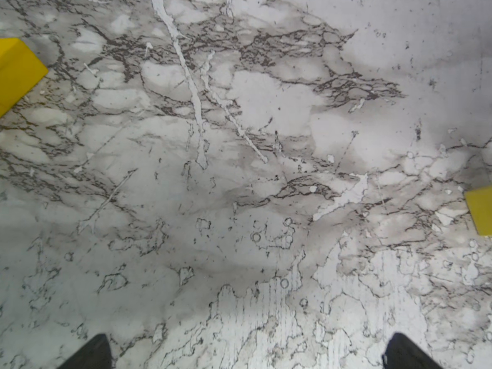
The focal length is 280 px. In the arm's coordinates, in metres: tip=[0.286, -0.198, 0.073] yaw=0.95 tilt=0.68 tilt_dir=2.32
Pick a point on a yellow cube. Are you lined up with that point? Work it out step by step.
Yellow cube: at (490, 212)
Going straight down, the gripper lands at: (224, 310)
Error right in the picture ≈ 0.169 m
Error up in the picture ≈ 0.054 m
Picture right, in the arm's axes = (cos(yaw), sin(yaw)) = (cos(0.95), sin(0.95)) = (0.582, 0.813)
Picture up, in the arm's axes = (-sin(yaw), cos(yaw)) = (-0.813, 0.582)
Move = error right × picture right + error up × picture up = 0.169 × (0.582, 0.813) + 0.054 × (-0.813, 0.582) = (0.054, 0.169) m
New position = tip + move = (0.286, -0.198) + (0.054, 0.169) = (0.340, -0.029) m
Distance to move = √(0.054² + 0.169²) = 0.177 m
Lined up (within 0.02 m)? 0.177 ≥ 0.02, so no
